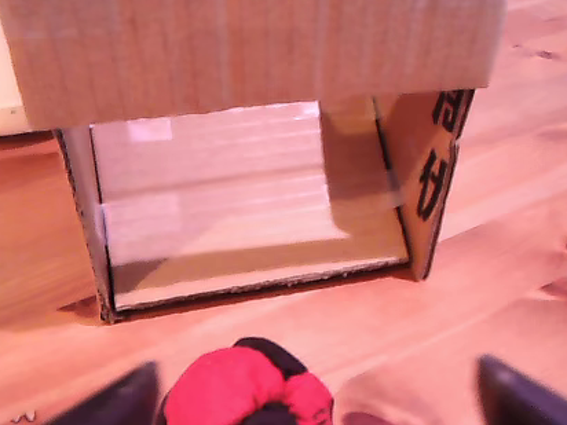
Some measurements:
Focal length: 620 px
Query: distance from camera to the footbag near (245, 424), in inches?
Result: 7.4
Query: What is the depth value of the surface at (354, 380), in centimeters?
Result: 24.9
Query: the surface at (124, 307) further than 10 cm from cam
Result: Yes.
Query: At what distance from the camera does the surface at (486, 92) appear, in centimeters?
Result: 42.0
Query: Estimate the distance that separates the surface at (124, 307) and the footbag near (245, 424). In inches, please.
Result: 3.8
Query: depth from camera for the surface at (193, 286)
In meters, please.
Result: 0.269
